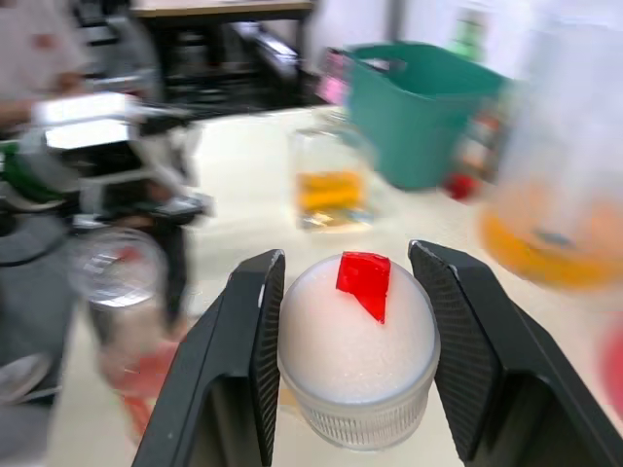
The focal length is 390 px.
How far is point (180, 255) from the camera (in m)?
0.23
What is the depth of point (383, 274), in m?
0.08
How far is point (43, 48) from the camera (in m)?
0.92
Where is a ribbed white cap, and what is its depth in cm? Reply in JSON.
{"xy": [356, 345], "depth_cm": 7.7}
